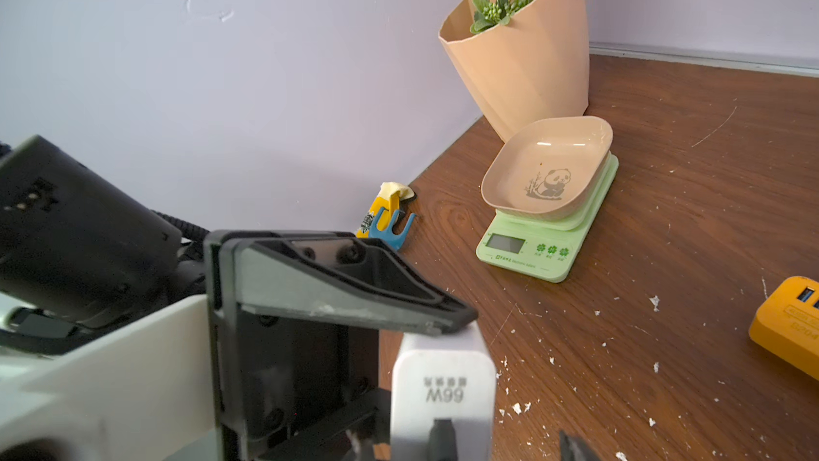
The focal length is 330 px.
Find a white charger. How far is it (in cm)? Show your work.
Location: (443, 368)
Opposite edges: (390, 420), (492, 425)
Size in the image = √((492 - 390)² + (425 - 420)²) = 102 px
Real size ≈ 2.8 cm
Depth = focal length · real size / size in the image = 330 · 2.8 / 102 = 9.1 cm
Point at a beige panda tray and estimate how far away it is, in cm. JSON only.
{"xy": [541, 177], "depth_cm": 42.8}
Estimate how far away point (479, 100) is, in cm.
48.3
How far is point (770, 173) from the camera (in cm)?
33.0
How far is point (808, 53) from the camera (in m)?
0.381
